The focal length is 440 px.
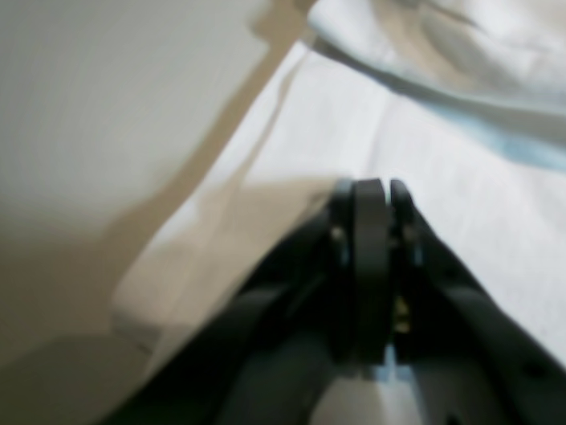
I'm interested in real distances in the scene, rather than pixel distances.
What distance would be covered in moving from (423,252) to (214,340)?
4.6 cm

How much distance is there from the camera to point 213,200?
0.492 feet

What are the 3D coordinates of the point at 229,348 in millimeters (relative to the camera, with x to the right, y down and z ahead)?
(-8, 21, 69)

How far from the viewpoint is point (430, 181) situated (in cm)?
13.3

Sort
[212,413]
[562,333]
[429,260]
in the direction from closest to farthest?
[212,413]
[429,260]
[562,333]

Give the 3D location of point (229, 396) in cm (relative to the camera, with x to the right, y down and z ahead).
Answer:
(-0.7, 2.5, 6.1)

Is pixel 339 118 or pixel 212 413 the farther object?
pixel 339 118

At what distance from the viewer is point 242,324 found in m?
0.07

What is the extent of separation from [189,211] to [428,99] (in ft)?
0.28

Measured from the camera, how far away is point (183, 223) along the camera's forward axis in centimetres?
15.0

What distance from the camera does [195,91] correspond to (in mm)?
164

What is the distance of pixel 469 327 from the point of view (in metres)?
0.07

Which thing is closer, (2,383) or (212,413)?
(212,413)

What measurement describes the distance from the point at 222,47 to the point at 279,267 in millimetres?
107

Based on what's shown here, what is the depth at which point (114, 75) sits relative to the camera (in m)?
0.17

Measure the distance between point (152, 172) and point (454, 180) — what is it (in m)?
0.10

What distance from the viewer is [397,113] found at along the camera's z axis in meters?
0.14

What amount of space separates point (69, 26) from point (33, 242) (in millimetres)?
82

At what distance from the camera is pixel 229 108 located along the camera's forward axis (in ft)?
0.52

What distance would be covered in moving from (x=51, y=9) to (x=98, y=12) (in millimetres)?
18

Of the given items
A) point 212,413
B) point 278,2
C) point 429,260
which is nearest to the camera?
point 212,413

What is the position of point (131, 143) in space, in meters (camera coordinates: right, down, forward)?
(-0.050, -0.023, 0.163)

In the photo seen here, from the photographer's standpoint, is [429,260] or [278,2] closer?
[429,260]
